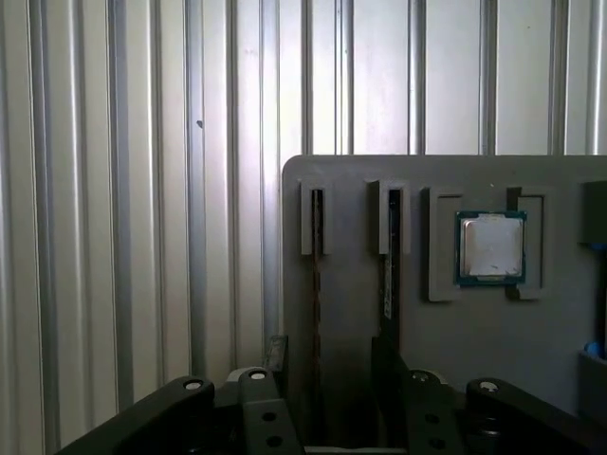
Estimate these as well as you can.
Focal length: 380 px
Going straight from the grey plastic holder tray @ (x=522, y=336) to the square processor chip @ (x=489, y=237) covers 61 millimetres.
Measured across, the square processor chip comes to 35 millimetres.
